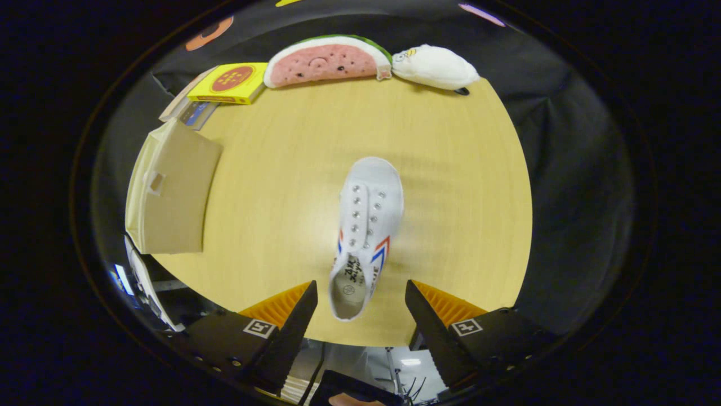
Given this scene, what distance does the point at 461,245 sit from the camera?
0.812 ft

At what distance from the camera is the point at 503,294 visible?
0.727 ft

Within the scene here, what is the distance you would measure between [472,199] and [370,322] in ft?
0.920

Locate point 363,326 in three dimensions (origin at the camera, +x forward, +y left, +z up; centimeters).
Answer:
(22.7, 0.4, -21.8)

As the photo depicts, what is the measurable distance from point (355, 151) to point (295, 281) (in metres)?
0.256

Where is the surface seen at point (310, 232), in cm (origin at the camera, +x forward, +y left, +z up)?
(25.9, 8.3, -4.3)

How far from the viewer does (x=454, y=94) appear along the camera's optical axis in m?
0.304

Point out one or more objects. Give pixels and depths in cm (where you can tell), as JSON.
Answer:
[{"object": "watermelon-slice plush", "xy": [326, 61]}, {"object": "yellow box", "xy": [229, 84]}, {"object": "white plush", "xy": [434, 67]}, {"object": "beige storage box", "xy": [172, 191]}, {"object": "wooden table", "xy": [451, 169], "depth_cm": 27.4}, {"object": "white canvas shoe", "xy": [369, 226]}]

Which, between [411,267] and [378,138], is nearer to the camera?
[411,267]

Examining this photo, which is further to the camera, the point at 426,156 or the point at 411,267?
the point at 426,156

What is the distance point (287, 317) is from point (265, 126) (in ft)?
1.273

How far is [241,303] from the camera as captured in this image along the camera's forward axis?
23.6 centimetres

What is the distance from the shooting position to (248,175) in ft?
0.927

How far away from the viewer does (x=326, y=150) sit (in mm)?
287

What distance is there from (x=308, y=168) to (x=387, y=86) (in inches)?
10.69

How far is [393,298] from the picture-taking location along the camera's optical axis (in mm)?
236

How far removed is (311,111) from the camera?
1.001ft
